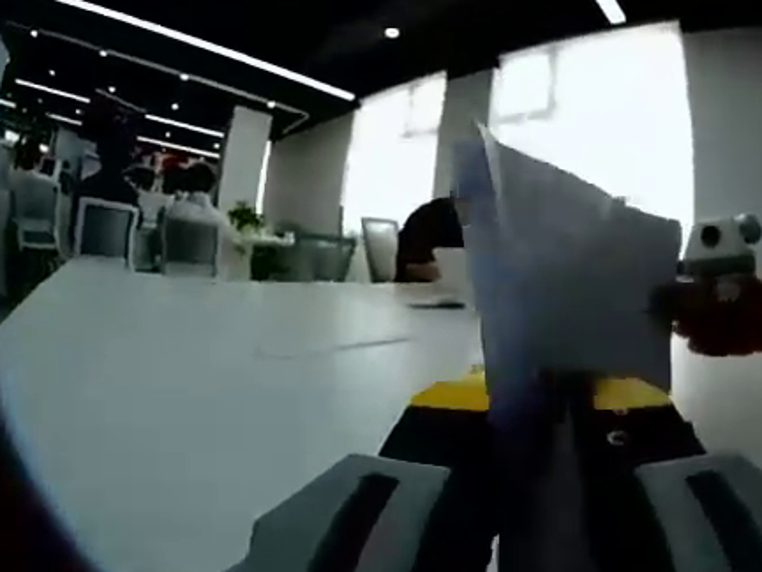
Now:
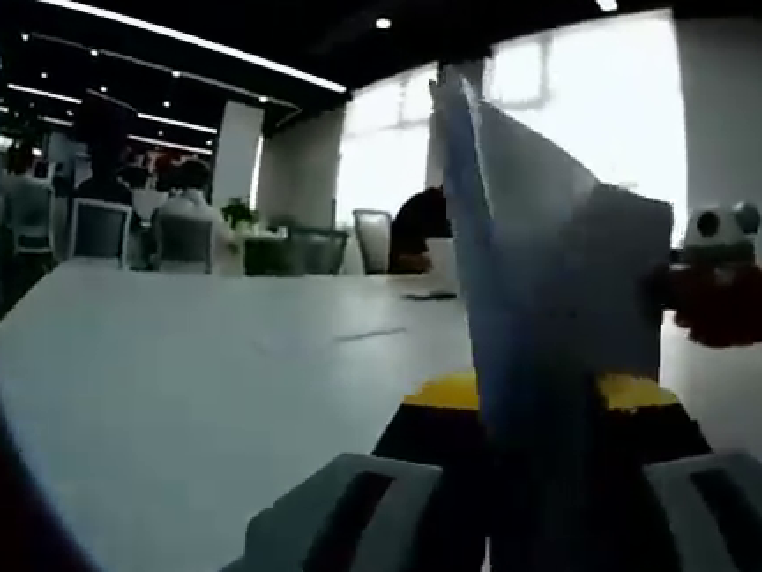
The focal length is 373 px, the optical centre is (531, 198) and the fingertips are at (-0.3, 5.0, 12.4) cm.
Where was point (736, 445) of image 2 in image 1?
[731, 448]
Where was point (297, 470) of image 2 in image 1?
[309, 474]
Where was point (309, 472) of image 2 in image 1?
[316, 473]
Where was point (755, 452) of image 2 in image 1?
[751, 456]
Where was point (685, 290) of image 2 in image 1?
[694, 305]
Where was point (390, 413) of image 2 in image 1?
[397, 415]
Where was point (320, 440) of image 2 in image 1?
[324, 443]
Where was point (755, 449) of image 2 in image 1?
[751, 453]
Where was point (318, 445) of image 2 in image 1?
[324, 448]
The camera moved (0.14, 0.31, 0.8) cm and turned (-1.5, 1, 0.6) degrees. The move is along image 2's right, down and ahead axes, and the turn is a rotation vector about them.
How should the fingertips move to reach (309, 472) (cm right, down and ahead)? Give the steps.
In image 1: (316, 473)
Lens distortion: too large to triangulate
Depth by eye: about 16.7 cm
Right of the camera: about -15.1 cm
Down from the camera: about 18.6 cm
Offset = (right, down, depth) - fingertips = (-15.1, 18.6, 16.7) - (-0.3, 5.0, 12.4) = (-14.8, 13.6, 4.3) cm
Between the fingers? no
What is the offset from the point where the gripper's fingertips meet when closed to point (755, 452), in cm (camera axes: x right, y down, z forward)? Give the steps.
In image 1: (751, 456)
Lens distortion: too large to triangulate
Depth by eye: about 20.8 cm
Right of the camera: about 18.3 cm
Down from the camera: about 20.6 cm
Offset = (right, down, depth) - fingertips = (18.3, 20.6, 20.8) - (-0.3, 5.0, 12.4) = (18.6, 15.6, 8.4) cm
Between the fingers? no
